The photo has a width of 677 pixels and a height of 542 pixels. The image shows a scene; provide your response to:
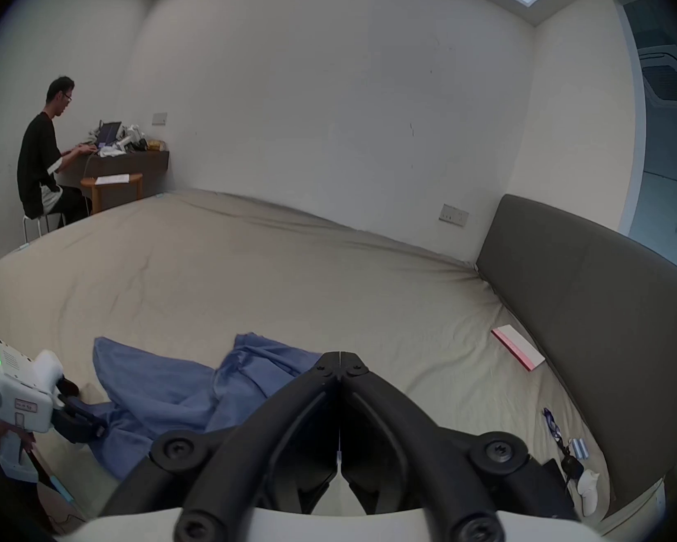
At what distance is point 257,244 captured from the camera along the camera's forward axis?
33.94 inches

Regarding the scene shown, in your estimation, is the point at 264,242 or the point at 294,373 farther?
the point at 264,242

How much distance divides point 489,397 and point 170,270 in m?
0.915

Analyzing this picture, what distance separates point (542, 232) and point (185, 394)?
128.0 centimetres

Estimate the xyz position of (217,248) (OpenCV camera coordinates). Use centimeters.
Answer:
(-43.0, -7.4, 75.1)

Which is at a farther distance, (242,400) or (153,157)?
(153,157)

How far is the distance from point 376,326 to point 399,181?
919 millimetres

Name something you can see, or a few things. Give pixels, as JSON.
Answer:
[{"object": "grey padded headboard", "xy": [608, 325]}]

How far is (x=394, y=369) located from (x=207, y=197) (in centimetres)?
136.6

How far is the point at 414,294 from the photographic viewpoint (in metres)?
0.821

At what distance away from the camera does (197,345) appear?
39.9 cm

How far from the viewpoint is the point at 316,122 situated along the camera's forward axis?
1127 millimetres

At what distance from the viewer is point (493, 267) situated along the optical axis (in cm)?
108.8

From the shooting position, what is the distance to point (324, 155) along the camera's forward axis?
1.205 metres

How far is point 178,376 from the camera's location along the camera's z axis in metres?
0.325

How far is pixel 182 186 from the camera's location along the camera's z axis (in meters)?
1.385

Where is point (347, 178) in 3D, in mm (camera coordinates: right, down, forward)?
(52, -520, 1246)

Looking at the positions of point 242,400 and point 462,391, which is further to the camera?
point 462,391
